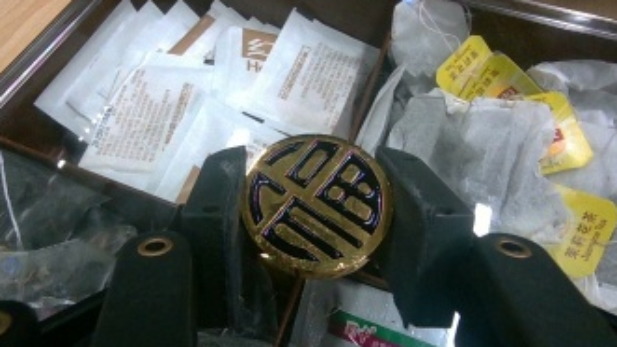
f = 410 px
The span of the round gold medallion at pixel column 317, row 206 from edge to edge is 3.2 cm.
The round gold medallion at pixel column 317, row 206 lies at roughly 8.9 cm from the camera.
